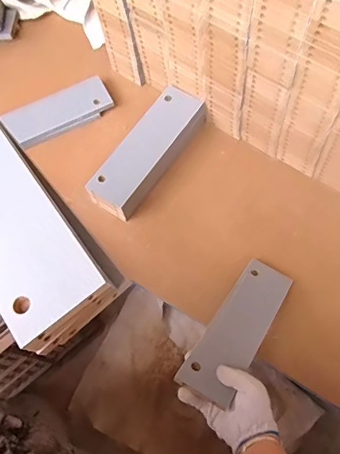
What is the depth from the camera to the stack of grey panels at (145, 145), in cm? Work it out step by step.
Edges: (190, 94), (102, 208)
True size across the view ≈ 27.7 cm
Apparent size = sqrt((190 - 102)^2 + (208 - 94)^2) = 144 px
Focal length ≈ 410 px
Depth = focal length * true size / apparent size = 410 * 27.7 / 144 = 78.9 cm
